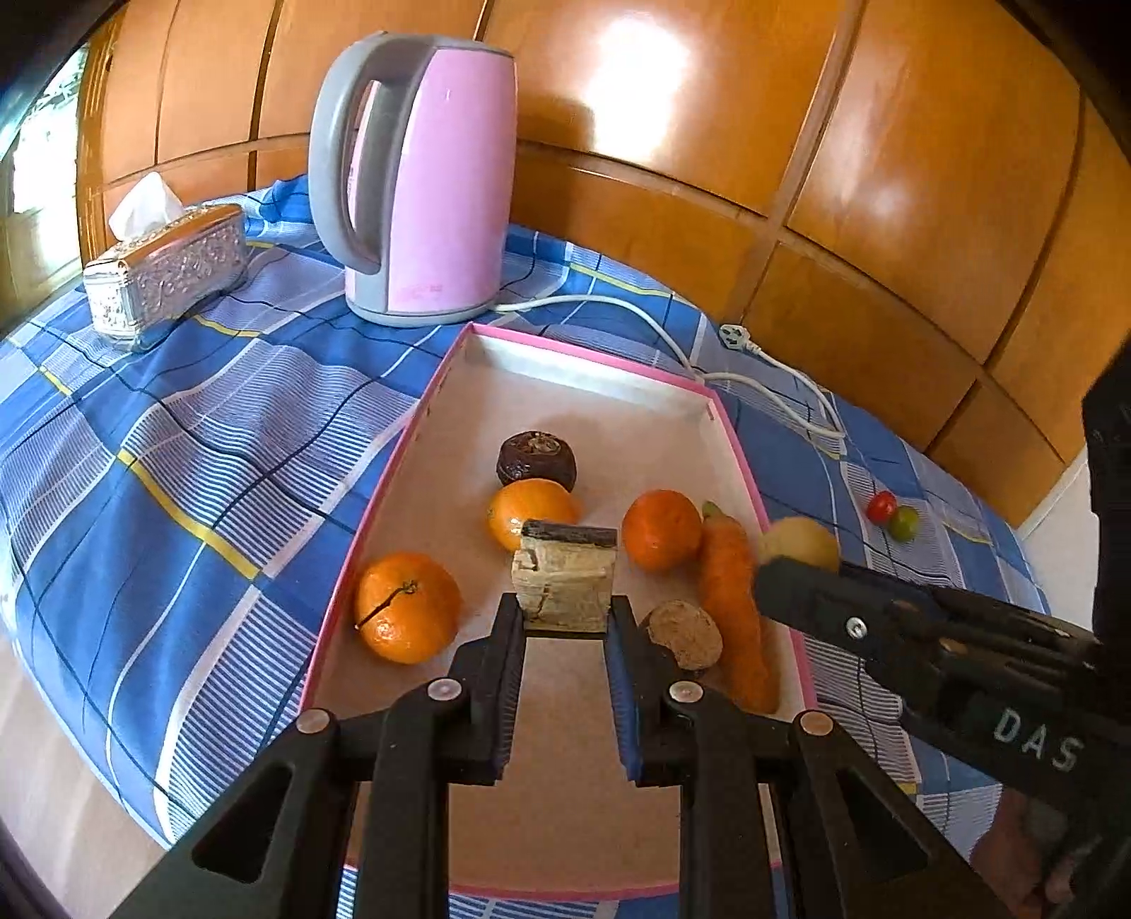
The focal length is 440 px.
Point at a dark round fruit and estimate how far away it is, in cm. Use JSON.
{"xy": [531, 454], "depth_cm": 21.0}
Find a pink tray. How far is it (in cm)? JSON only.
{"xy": [563, 828], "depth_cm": 11.9}
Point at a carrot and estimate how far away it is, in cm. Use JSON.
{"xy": [724, 550], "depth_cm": 19.5}
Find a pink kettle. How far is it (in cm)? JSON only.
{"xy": [414, 221], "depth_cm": 25.7}
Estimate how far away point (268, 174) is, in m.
0.42
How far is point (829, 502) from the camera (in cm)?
30.7
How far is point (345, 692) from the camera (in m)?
0.13
